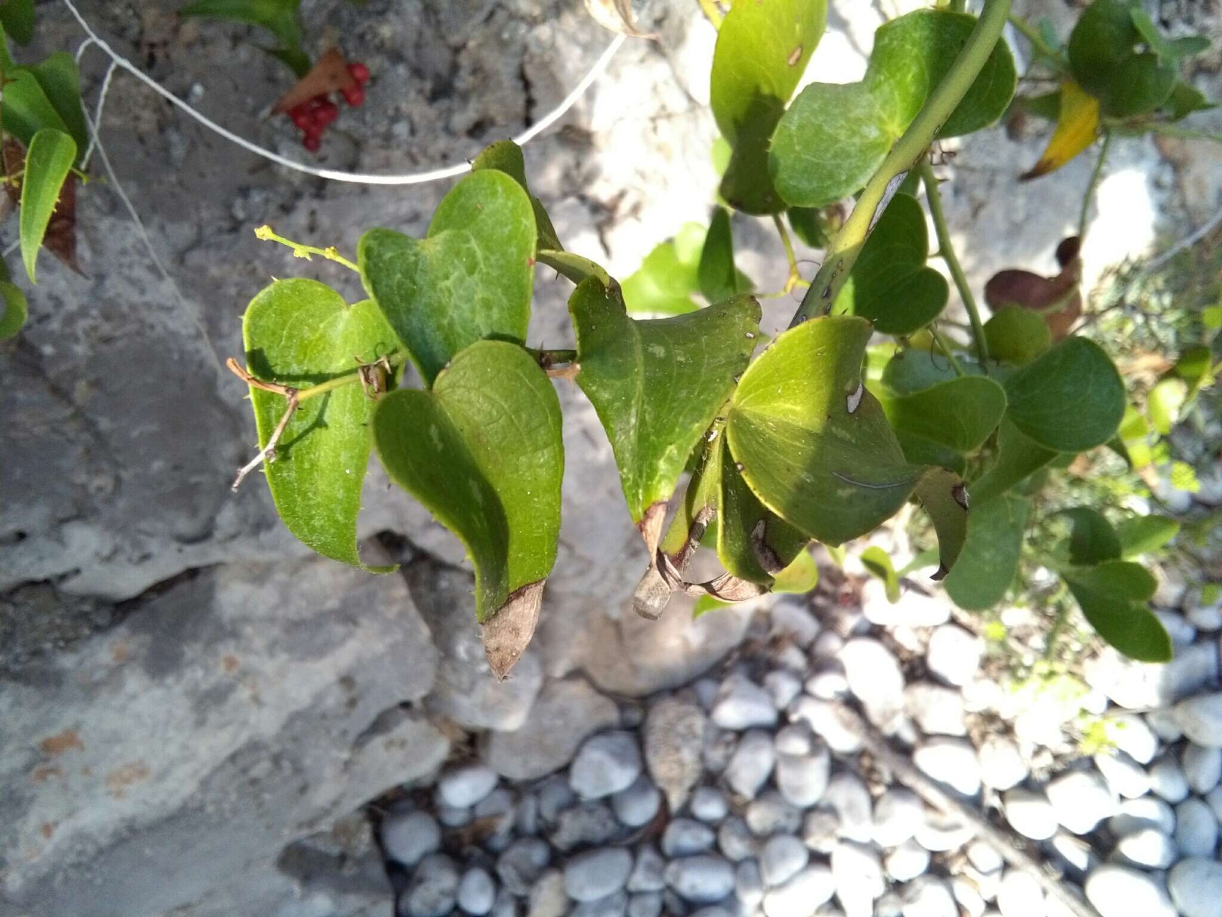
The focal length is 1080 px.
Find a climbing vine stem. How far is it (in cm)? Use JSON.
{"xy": [953, 257], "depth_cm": 33.4}
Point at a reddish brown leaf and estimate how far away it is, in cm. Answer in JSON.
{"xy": [1042, 290], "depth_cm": 43.2}
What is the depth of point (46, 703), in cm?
43.4
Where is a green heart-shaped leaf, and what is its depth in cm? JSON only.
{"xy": [485, 478], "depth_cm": 22.3}
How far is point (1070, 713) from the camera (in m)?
0.56
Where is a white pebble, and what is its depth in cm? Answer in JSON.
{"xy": [874, 679], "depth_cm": 58.0}
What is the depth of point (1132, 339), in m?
0.58
